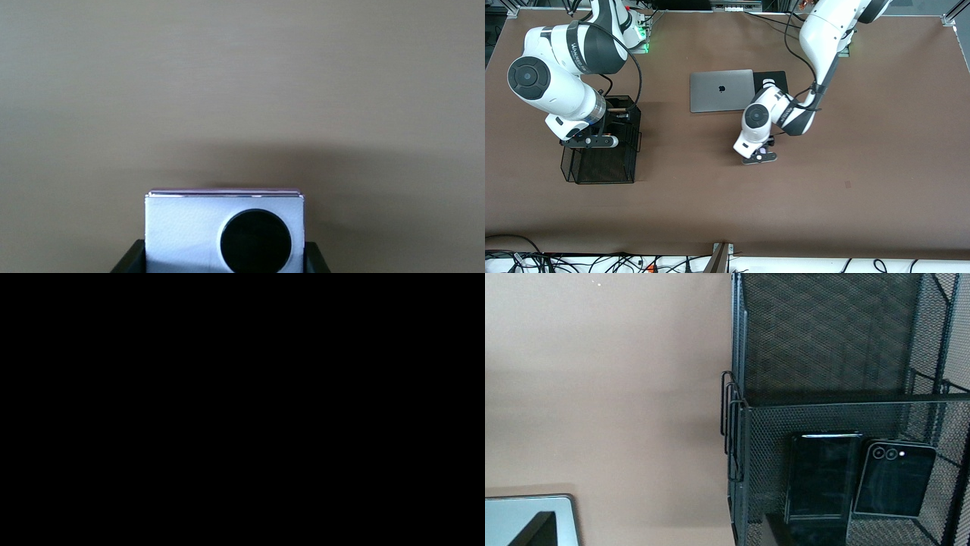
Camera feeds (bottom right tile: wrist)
Query: What's the as-the-crow-flies distance from the small squarish black folded phone at 896,480 to the long black phone at 823,480? Tell me briefly.
Result: Straight line: 7.5 cm.
Query: The small squarish black folded phone at 896,480: how wide? Tell me briefly.
Result: It measures about 7.1 cm.
Query: What's the depth to the small squarish black folded phone at 896,480? Tell me briefly.
Result: It's about 36.2 cm away.
Query: What is the distance between the camera and the long black phone at 823,480? Tell me briefly.
Result: Looks like 36.5 cm.
